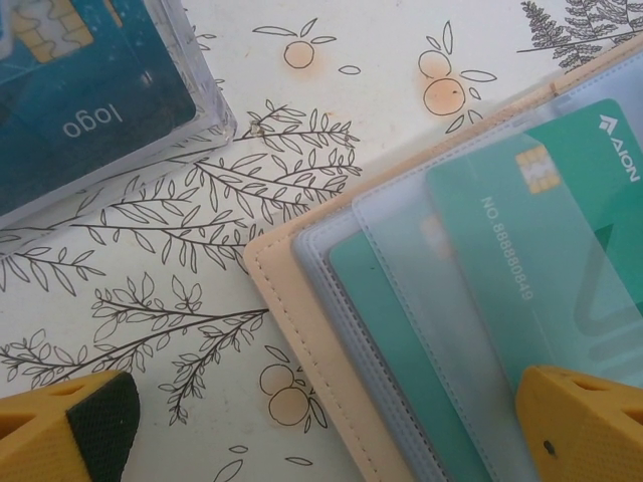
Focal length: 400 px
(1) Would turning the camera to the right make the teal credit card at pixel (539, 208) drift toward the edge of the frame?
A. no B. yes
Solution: A
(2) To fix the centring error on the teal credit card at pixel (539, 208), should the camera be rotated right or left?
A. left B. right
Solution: B
